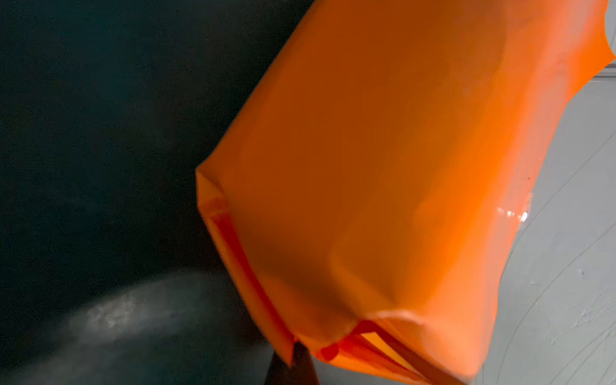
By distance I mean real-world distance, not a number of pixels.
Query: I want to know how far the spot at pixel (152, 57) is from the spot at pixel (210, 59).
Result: About 0.7 in
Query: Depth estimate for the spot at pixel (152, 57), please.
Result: About 3.0 in
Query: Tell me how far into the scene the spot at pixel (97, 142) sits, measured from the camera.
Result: About 2.8 in
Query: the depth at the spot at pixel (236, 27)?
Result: About 3.6 in
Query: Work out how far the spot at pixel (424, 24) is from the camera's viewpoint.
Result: About 3.1 in
